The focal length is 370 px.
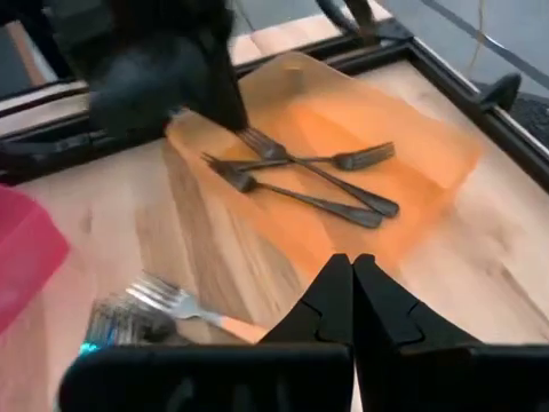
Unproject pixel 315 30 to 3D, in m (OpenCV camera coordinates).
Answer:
(0.064, -0.274, 0.571)

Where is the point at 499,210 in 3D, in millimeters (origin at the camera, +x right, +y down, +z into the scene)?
(226, 4, 349)

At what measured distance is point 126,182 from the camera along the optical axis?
1.440ft

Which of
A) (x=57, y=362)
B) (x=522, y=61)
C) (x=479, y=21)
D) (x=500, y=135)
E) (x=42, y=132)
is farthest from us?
(x=479, y=21)

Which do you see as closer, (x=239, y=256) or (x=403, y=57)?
(x=239, y=256)

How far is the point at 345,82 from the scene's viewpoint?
1.509ft

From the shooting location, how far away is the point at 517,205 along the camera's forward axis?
349 millimetres

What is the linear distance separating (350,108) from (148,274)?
305 millimetres

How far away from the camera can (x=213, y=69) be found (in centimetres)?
23.5

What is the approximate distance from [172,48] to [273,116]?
10.70 inches

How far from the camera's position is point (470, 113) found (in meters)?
0.422

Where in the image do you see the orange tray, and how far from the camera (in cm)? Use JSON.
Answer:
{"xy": [402, 126], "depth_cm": 43.6}

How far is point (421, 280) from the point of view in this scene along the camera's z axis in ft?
1.043

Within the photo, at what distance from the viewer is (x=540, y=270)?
306 millimetres

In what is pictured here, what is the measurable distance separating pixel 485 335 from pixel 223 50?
290mm

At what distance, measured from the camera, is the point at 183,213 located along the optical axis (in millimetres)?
401

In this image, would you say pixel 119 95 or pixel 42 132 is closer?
pixel 119 95
